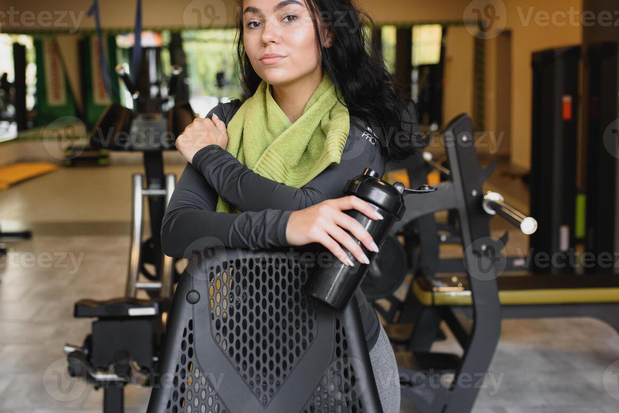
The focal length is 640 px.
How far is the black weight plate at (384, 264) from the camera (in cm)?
294.1
